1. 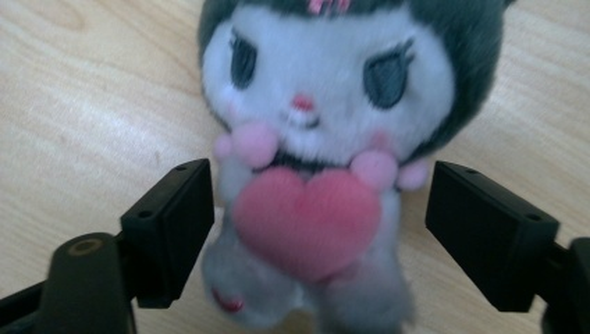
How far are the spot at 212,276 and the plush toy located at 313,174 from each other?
3.0cm
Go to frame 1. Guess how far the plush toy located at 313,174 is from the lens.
5.9cm
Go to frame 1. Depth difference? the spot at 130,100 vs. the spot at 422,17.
5.0cm
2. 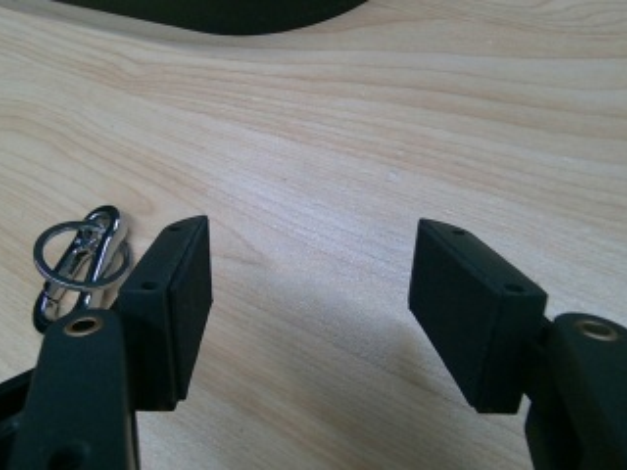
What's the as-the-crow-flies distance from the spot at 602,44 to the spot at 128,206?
18.9cm
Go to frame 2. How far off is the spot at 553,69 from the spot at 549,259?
8.1cm
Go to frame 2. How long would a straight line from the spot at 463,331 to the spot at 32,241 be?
15.0cm
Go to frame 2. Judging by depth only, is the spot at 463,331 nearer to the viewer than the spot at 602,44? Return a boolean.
true
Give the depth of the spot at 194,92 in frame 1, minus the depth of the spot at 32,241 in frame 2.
-4.3cm
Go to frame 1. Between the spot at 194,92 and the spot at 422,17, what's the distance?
7.8cm
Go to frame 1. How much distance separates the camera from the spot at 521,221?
6.0cm
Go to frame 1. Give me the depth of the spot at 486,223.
6.9cm
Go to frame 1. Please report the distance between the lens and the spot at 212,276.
6.3cm
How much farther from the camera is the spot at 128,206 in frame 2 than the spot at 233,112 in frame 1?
9.3cm
